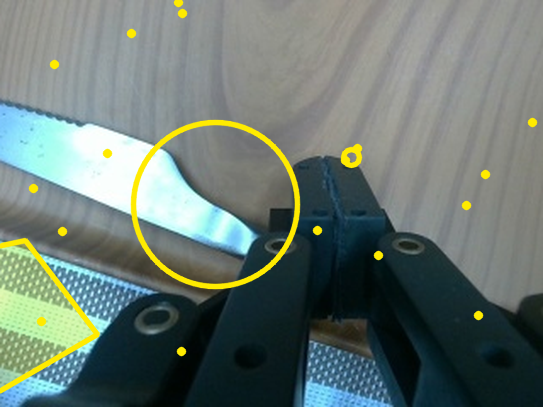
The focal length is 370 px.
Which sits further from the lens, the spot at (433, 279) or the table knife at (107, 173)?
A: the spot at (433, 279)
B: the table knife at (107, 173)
B
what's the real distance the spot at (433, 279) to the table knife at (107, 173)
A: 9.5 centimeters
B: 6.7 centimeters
A
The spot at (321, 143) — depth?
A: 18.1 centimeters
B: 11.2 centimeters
B
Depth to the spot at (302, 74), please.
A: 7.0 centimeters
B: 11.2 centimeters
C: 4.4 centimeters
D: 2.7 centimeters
B
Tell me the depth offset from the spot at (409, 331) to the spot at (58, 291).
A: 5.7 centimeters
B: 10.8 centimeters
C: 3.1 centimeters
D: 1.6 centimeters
A
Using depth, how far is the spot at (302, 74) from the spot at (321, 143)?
2.2 centimeters
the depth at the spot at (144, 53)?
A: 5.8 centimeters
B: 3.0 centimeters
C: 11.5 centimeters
C
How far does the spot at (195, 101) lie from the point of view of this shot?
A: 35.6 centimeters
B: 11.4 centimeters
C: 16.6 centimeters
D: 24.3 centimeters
B
